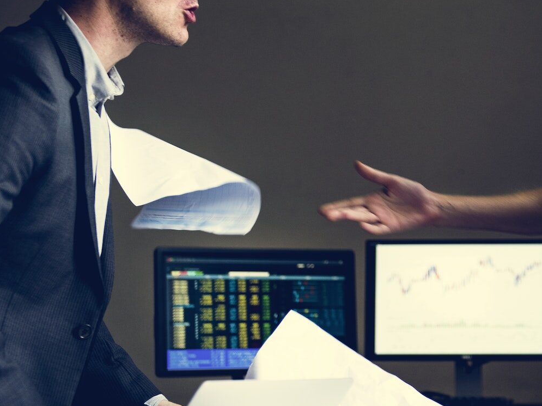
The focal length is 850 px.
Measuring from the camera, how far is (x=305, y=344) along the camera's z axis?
42.6 inches

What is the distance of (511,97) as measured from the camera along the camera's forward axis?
8.85 feet

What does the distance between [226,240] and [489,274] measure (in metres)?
0.86

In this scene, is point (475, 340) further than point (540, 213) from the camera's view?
Yes

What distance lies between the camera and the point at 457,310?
7.68 ft

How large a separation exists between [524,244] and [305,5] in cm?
106

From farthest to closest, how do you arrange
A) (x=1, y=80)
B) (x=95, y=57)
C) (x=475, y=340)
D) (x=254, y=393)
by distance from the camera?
(x=475, y=340)
(x=95, y=57)
(x=1, y=80)
(x=254, y=393)

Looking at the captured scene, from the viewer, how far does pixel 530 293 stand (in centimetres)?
232

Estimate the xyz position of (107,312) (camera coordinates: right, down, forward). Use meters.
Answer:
(-0.50, 0.34, 2.71)

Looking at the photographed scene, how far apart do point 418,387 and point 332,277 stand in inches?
21.2

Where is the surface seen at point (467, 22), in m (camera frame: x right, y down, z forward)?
(0.64, -0.59, 2.71)

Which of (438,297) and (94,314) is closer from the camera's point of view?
(94,314)

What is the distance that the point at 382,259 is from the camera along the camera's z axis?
7.83ft

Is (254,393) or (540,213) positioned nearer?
(254,393)

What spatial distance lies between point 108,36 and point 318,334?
0.65 meters

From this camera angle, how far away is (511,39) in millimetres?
2693

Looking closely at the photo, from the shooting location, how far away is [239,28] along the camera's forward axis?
2751mm

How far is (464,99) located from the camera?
2705mm

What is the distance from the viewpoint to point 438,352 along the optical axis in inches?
92.5

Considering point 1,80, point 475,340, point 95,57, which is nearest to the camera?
point 1,80

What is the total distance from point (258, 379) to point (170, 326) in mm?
1357

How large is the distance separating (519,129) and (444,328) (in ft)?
2.49

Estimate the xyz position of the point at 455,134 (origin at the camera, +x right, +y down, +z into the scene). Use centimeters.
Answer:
(60, -22, 271)
